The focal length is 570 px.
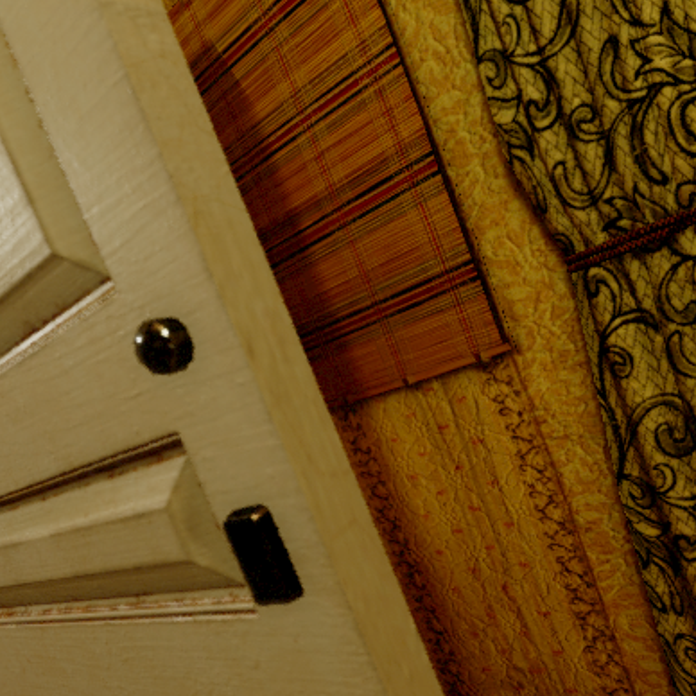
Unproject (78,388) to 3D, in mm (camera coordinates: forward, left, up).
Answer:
(708, 307, -50)

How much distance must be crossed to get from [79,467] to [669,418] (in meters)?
0.96

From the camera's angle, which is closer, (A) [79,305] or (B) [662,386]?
(A) [79,305]

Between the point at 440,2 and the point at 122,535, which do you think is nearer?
the point at 122,535

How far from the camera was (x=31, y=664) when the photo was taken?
40.4 inches

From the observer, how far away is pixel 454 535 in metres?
1.49

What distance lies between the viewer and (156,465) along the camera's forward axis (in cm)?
69

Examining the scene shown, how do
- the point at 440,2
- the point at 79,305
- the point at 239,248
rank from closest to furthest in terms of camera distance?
the point at 239,248 → the point at 79,305 → the point at 440,2

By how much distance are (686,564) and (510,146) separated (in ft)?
2.87

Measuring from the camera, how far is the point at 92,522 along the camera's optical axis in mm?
773

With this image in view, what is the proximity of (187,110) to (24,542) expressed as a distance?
70 centimetres

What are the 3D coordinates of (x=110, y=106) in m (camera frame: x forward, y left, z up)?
(0.56, 0.21, 0.21)

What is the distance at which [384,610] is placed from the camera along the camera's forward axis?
554 mm

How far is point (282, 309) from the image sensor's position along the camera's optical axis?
579 mm

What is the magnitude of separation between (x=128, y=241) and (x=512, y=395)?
3.14ft

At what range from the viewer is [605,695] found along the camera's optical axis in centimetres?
133

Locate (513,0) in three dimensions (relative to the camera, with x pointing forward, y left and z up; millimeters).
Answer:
(1004, -291, 595)

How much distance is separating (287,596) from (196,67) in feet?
4.85

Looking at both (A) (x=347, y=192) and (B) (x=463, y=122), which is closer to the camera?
(B) (x=463, y=122)

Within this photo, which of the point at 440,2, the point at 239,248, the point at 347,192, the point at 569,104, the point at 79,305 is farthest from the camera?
the point at 347,192

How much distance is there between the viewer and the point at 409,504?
1.56m

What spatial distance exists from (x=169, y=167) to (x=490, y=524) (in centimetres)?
120

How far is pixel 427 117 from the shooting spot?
1.29 m
